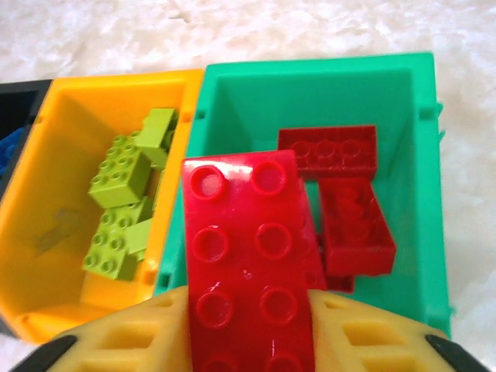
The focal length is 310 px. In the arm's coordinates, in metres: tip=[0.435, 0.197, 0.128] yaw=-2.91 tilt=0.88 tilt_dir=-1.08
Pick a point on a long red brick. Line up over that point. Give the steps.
Long red brick: at (249, 248)
Spot straight below the gripper: (250, 304)
Error right in the picture ≈ 0.006 m
Error up in the picture ≈ 0.014 m
Picture right, in the arm's axes = (cos(yaw), sin(yaw)) = (cos(-2.91), sin(-2.91)) = (-0.973, -0.230)
Picture up, in the arm's axes = (-sin(yaw), cos(yaw)) = (0.230, -0.973)
Move = error right × picture right + error up × picture up = 0.006 × (-0.973, -0.230) + 0.014 × (0.230, -0.973) = (-0.003, -0.015) m
Goal = tip + move = (0.435, 0.197) + (-0.003, -0.015) = (0.432, 0.182) m
Length of the move = √((-0.003)² + (-0.015)²) = 0.015 m
Lined up before moving (within 0.02 m)? 0.015 < 0.02, so yes
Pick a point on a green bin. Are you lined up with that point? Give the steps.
Green bin: at (310, 93)
Spot straight below the gripper: (250, 304)
Error right in the picture ≈ 0.023 m
Error up in the picture ≈ 0.111 m
Picture right, in the arm's axes = (cos(yaw), sin(yaw)) = (cos(-2.91), sin(-2.91)) = (-0.973, -0.230)
Picture up, in the arm's axes = (-sin(yaw), cos(yaw)) = (0.230, -0.973)
Move = error right × picture right + error up × picture up = 0.023 × (-0.973, -0.230) + 0.111 × (0.230, -0.973) = (0.003, -0.113) m
Goal = tip + move = (0.435, 0.197) + (0.003, -0.113) = (0.438, 0.084) m
Length of the move = √(0.003² + (-0.113)²) = 0.113 m
Lined up (within 0.02 m)? 0.113 ≥ 0.02, so no
